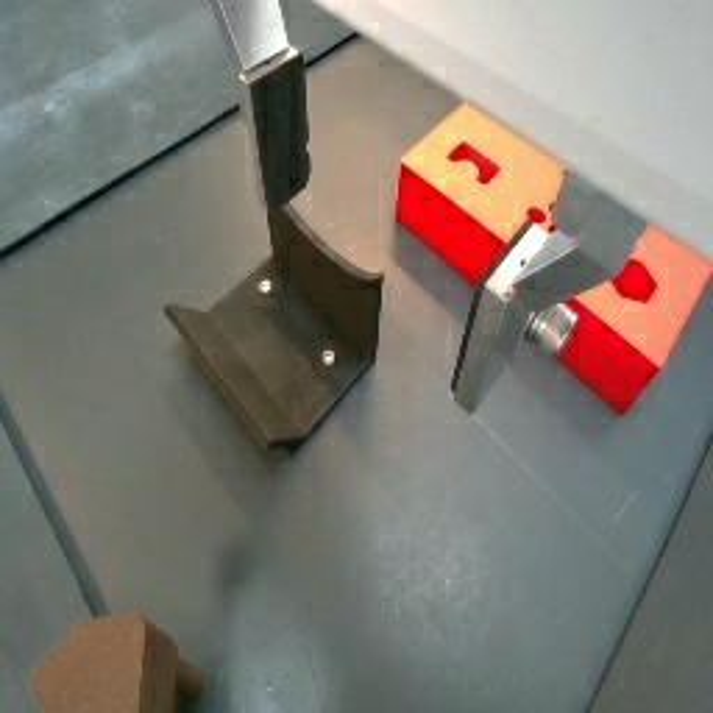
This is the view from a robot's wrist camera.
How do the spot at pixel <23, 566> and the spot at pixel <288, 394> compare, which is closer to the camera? the spot at pixel <23, 566>
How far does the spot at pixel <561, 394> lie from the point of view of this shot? 333 mm
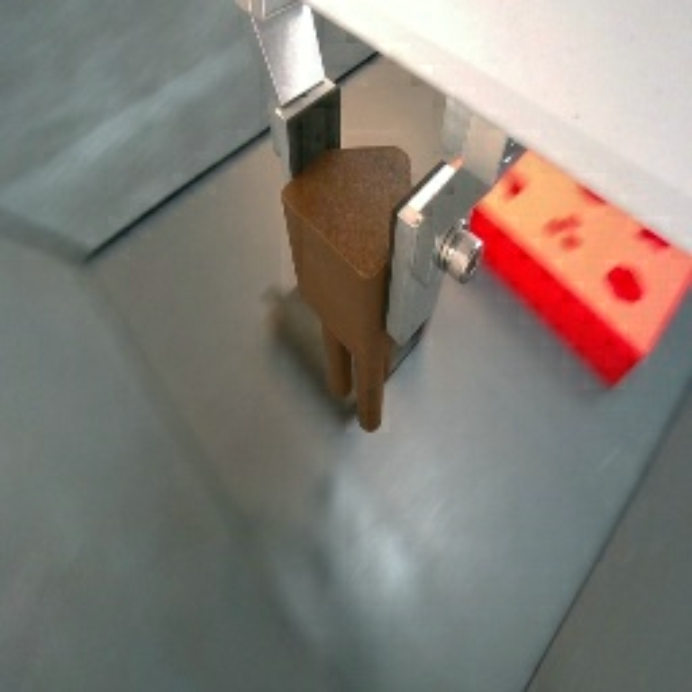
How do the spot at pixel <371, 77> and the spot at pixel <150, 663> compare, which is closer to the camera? the spot at pixel <150, 663>
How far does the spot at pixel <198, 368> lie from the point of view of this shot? 409 mm
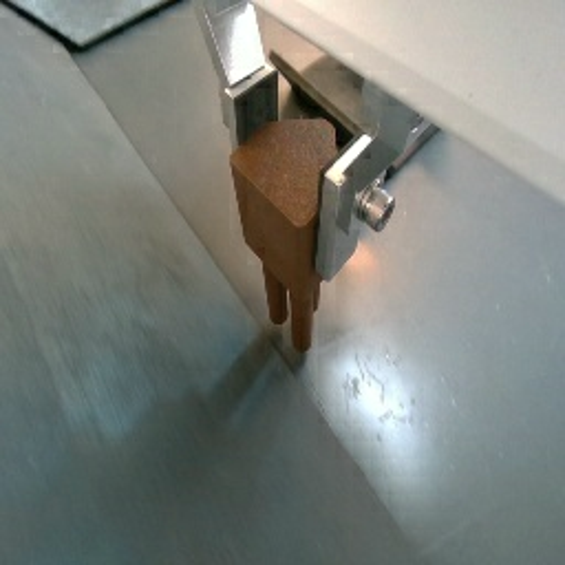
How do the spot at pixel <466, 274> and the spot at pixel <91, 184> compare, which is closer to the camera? the spot at pixel <91, 184>
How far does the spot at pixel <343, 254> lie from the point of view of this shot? 131 mm
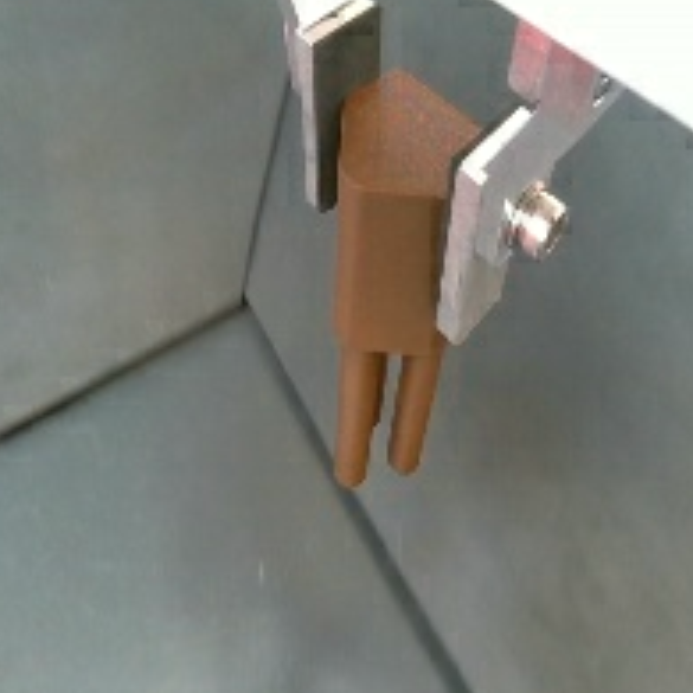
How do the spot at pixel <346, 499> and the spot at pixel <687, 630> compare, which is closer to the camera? the spot at pixel <687, 630>
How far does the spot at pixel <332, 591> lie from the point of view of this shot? 271 mm
